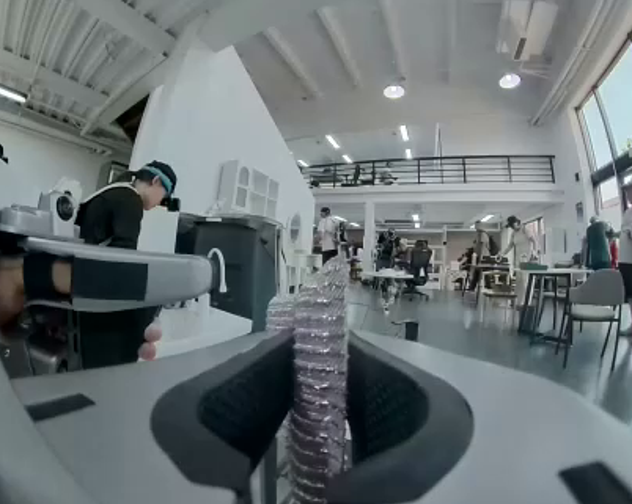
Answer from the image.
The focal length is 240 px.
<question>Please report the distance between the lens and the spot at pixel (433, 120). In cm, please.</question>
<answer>about 535.4 cm</answer>
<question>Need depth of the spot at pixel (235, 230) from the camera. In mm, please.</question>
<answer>about 1528 mm</answer>
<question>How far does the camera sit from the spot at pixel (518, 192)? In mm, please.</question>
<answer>about 4695 mm</answer>
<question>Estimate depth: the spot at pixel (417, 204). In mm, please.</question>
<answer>about 5924 mm</answer>
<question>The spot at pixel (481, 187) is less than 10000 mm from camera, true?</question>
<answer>yes</answer>
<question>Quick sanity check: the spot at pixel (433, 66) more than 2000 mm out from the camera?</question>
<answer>yes</answer>
